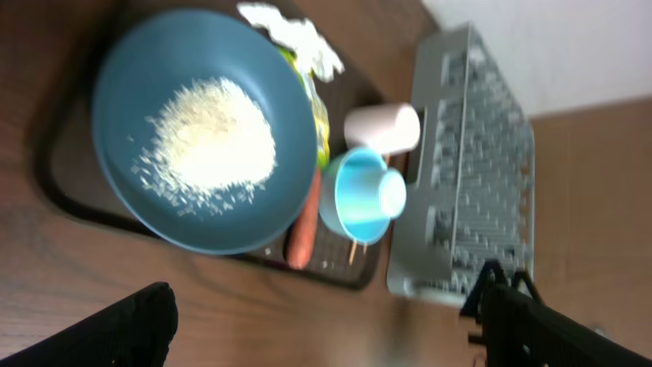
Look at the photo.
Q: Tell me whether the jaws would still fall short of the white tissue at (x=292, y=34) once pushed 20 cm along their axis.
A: yes
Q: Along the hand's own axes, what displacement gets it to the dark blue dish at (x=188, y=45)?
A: left: 12.5 cm, then up: 5.4 cm, then forward: 24.9 cm
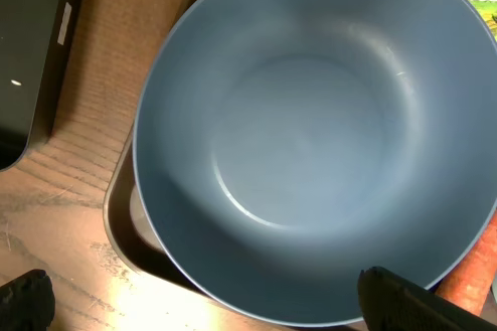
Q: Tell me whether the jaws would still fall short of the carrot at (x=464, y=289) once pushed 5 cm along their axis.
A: yes
